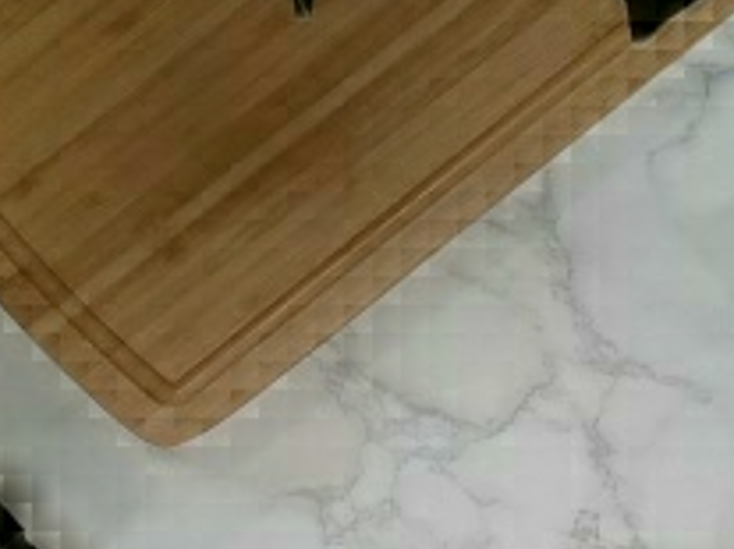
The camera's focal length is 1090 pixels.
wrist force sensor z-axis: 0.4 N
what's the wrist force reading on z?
The wrist force sensor reads 0.4 N on z.

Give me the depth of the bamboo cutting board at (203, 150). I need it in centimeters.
About 44.3 centimetres

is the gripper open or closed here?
can't tell, too little of it shows

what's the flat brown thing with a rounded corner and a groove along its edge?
It's a cutting board.

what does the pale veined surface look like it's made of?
It looks like white marble with grey veins, or something printed to look like it.

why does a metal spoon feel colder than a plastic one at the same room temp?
Metal conducts heat away from your hand faster than plastic does.

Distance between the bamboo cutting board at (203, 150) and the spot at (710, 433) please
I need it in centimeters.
About 23.3 centimetres

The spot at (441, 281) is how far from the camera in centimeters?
About 45.5 centimetres

